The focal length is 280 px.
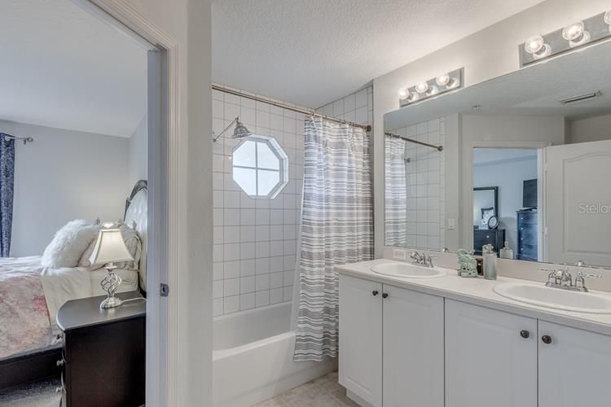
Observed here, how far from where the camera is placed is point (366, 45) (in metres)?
1.89

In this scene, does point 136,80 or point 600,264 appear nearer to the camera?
point 600,264

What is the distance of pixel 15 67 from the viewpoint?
222 centimetres

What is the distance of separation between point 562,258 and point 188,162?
198cm

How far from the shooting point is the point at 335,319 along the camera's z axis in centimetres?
228

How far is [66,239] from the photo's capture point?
245 centimetres

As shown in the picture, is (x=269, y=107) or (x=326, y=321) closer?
(x=326, y=321)

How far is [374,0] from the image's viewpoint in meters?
1.49

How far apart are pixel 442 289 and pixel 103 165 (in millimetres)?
4724

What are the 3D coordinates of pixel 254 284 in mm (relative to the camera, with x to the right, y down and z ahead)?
(-506, 817, 2787)

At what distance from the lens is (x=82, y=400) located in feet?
5.03

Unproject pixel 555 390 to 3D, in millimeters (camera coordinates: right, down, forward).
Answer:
(958, 716, 1022)

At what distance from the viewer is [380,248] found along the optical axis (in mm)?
2342

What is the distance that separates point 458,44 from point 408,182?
0.99 metres

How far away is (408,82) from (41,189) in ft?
15.2

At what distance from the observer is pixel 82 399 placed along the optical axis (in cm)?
153

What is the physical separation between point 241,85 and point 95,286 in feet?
7.02

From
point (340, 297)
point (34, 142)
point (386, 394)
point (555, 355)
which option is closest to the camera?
point (555, 355)

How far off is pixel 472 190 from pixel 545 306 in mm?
872

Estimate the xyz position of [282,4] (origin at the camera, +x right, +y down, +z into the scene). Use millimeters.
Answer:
(-123, -1087, 1536)

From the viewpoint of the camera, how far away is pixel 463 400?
128 centimetres

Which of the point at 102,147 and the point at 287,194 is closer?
the point at 287,194

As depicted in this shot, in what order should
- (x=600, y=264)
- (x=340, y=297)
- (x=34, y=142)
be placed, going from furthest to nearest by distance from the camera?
(x=34, y=142), (x=340, y=297), (x=600, y=264)
